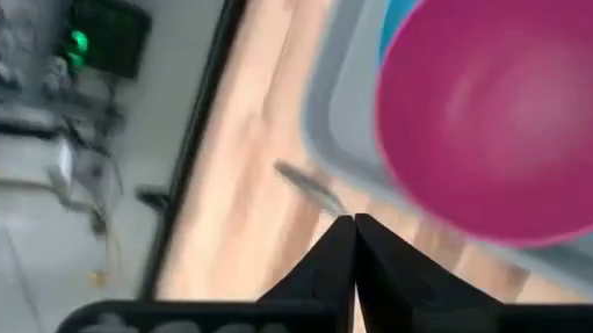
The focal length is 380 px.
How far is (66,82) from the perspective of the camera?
2.88 metres

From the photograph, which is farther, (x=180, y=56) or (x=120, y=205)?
(x=120, y=205)

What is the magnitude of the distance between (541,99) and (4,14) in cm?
330.3

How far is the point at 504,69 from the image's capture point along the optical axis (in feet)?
0.76

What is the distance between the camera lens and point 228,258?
0.45 m

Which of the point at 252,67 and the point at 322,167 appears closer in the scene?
the point at 322,167

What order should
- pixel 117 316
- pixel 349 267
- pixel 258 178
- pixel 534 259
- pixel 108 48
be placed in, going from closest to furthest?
pixel 117 316, pixel 349 267, pixel 534 259, pixel 258 178, pixel 108 48

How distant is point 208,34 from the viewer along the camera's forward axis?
219.6 cm

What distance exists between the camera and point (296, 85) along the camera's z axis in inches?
15.87

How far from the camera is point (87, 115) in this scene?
9.894 ft

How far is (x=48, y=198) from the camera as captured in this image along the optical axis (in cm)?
364.2

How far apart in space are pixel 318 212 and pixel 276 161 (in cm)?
8.1

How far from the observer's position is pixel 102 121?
3.02m

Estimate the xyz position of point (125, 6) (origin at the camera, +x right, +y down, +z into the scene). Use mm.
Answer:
(-1152, -1087, 2613)

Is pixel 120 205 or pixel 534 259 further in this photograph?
pixel 120 205

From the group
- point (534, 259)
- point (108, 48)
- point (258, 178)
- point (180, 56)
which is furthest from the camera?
point (108, 48)

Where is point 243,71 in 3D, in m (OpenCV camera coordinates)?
(-0.065, -0.118, 0.471)

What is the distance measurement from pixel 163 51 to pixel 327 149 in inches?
98.44

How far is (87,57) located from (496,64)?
2874 mm

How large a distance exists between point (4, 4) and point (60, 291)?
7.301 ft

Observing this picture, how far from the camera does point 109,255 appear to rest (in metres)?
2.76

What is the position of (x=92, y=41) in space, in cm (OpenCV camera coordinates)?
(-134.8, -83.1, 256.6)

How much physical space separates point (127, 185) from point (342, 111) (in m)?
2.64
